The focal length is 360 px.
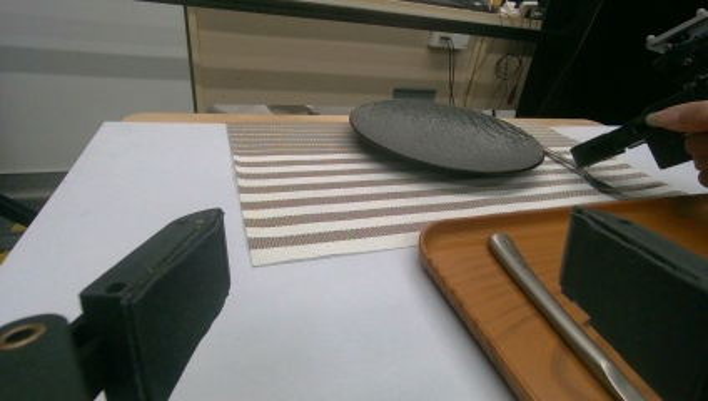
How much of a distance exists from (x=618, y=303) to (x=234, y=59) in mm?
1428

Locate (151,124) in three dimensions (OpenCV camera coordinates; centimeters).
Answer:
(-20.6, -7.6, 36.5)

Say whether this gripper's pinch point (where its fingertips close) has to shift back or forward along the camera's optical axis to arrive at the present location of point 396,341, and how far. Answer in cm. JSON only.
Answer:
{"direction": "forward", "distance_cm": 6.1}

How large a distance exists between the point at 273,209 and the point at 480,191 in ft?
0.601

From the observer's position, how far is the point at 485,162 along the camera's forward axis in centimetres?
35.5

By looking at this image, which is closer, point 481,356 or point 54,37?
point 481,356

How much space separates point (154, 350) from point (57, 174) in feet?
5.103

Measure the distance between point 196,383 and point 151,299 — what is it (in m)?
0.106

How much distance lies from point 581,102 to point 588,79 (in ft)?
0.297

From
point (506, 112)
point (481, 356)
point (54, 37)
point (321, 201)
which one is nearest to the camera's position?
point (481, 356)

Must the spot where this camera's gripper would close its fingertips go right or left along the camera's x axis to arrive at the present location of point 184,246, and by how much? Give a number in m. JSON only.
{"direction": "left", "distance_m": 0.044}

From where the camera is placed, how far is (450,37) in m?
1.508

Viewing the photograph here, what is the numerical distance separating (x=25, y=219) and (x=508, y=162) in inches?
52.32

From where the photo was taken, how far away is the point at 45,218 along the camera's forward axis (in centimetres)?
22.2

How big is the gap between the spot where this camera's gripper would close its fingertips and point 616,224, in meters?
0.059

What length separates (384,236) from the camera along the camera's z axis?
249 mm

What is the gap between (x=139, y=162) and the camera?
0.967ft

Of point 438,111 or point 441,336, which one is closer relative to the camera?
point 441,336

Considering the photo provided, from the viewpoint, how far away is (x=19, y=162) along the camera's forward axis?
3.910ft

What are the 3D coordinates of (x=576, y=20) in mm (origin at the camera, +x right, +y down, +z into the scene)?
(800, -645, 1296)

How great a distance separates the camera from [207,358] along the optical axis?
0.509ft

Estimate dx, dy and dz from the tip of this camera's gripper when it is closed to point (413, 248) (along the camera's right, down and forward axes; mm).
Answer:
(29, 25, 127)

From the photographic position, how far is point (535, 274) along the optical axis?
21.8cm

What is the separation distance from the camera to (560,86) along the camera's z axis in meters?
1.394

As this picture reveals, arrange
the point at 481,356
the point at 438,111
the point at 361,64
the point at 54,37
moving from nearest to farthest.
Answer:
the point at 481,356 → the point at 438,111 → the point at 54,37 → the point at 361,64

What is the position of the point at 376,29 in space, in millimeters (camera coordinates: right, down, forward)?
(85, -671, 1424)

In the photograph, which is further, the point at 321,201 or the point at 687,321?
the point at 321,201
